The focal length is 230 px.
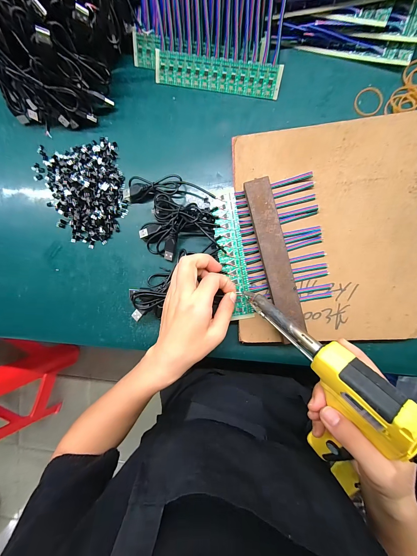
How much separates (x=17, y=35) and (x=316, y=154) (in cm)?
36.3

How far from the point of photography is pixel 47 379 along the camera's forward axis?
1.042m

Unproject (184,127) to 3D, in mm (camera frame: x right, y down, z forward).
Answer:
(-31, -204, 338)

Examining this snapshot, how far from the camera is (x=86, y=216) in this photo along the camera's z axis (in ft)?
1.118

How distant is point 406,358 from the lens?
0.898 feet

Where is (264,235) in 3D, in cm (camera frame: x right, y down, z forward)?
(6.7, -4.8, 27.4)

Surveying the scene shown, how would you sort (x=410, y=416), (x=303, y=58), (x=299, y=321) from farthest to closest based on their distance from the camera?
(x=303, y=58) > (x=299, y=321) > (x=410, y=416)

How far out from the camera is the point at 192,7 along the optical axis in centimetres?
29.4

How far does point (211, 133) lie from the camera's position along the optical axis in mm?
331

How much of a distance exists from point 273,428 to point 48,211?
1.447ft

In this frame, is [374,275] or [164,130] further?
[164,130]

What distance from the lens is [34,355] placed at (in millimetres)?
1034

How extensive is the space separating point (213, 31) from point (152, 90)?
10.0 cm

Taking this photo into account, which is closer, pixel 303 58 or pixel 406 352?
pixel 406 352

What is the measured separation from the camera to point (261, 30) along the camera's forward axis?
29.0cm

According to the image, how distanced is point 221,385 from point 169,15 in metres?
0.506

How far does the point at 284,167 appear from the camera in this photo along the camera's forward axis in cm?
29.3

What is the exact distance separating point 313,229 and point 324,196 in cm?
4.1

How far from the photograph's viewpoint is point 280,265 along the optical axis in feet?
0.885

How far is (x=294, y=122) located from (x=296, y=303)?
23.5 centimetres

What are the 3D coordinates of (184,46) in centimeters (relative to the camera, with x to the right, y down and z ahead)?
(-2.8, -28.9, 31.6)

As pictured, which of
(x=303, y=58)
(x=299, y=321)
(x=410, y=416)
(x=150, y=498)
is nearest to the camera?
(x=410, y=416)
